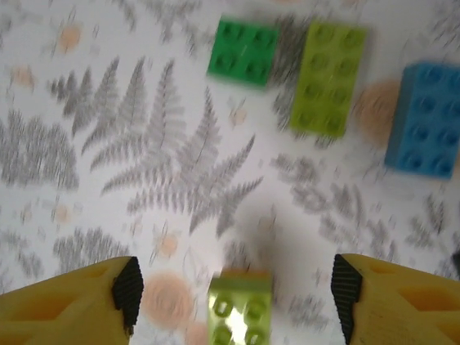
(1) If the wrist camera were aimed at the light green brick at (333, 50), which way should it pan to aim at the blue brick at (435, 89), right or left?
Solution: right
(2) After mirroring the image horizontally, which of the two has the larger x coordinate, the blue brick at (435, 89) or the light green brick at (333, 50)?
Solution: the light green brick
